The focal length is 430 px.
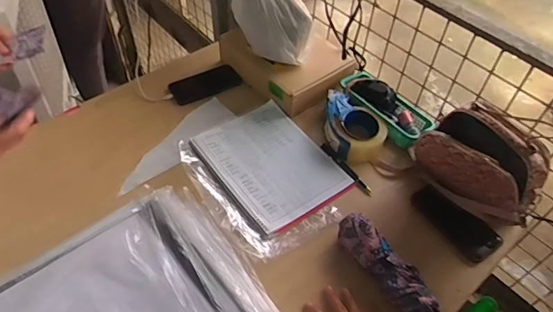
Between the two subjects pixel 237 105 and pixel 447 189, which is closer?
pixel 447 189

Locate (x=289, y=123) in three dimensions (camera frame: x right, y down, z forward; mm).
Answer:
(30, -75, 985)

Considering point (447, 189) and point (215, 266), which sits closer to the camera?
point (215, 266)

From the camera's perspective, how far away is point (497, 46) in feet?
2.517

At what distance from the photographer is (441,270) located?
2.568 feet

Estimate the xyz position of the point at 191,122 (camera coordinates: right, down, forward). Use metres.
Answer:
(-0.186, -0.073, 0.944)

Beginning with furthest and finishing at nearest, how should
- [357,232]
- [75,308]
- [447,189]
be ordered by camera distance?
[447,189] → [357,232] → [75,308]

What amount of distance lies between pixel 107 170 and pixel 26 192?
0.490ft

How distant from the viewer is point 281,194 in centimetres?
85.1

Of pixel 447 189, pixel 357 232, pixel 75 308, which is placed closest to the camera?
pixel 75 308

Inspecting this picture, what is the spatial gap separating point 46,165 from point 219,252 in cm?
42.1

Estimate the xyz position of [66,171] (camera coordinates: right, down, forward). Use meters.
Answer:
(-0.419, 0.030, 0.859)

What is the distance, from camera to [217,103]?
102.6 cm

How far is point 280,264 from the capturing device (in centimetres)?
74.5

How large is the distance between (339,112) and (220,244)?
1.289 ft

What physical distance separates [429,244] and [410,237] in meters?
0.036

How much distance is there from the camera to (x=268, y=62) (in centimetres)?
102.3

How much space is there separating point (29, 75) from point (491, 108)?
122.3cm

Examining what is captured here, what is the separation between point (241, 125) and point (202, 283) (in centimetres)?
39.3

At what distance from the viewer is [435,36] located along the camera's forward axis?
86.2 cm

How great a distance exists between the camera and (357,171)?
0.910m

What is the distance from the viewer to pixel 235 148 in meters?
0.921

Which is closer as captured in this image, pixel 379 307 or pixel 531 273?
pixel 379 307
